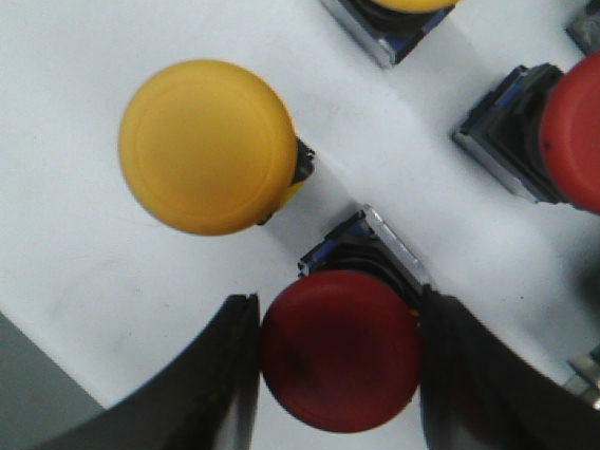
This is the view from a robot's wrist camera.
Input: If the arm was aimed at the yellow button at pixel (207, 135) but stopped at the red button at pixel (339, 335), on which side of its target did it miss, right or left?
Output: right
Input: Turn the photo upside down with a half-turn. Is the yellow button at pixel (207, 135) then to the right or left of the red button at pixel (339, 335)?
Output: right
